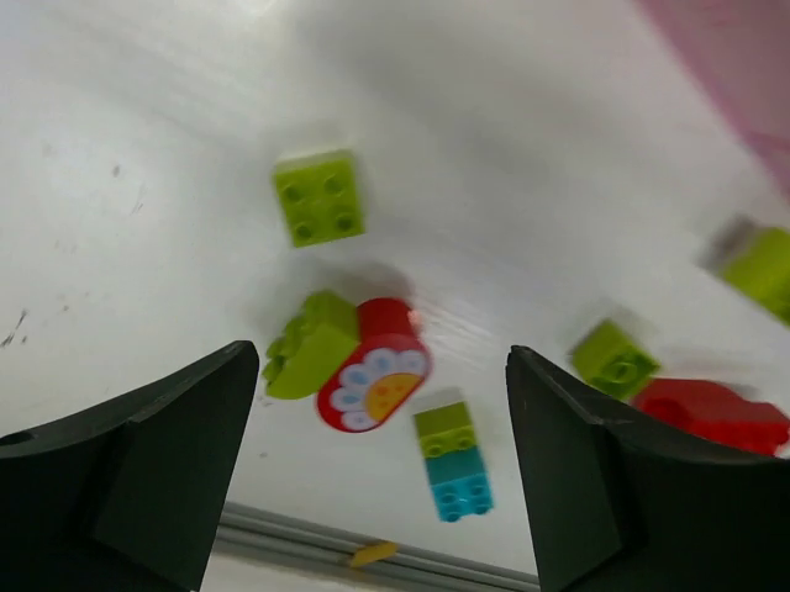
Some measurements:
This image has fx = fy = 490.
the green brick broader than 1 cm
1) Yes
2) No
1) Yes
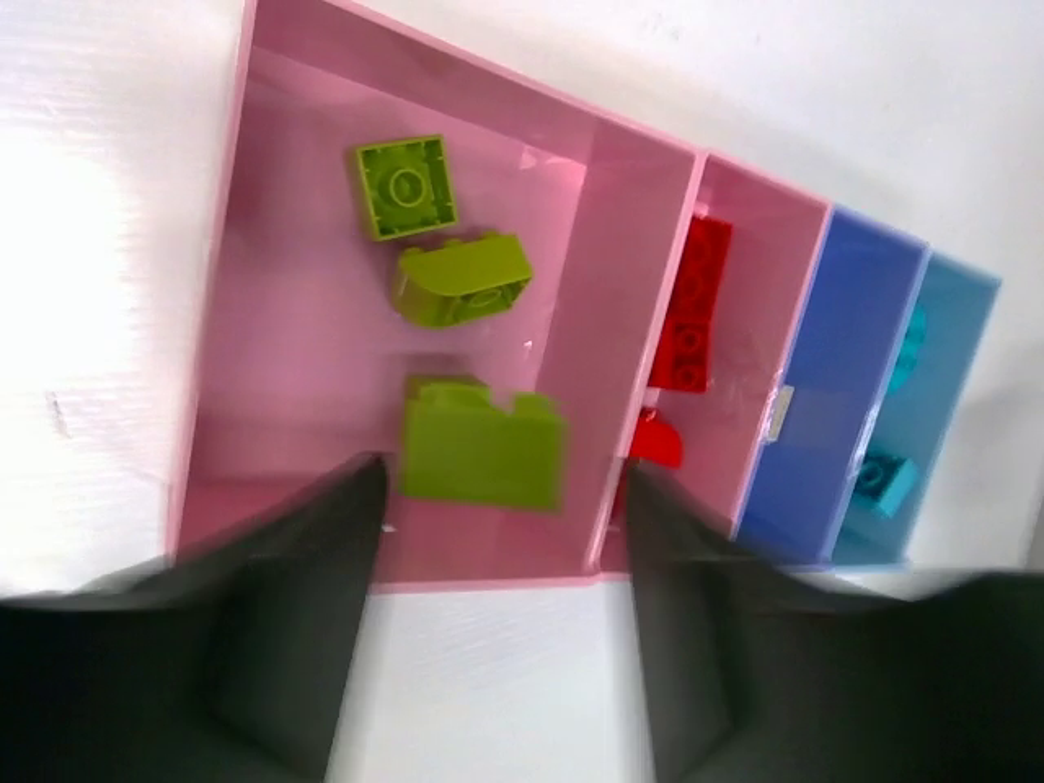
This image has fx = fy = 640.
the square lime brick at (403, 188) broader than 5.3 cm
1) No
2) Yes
1) No
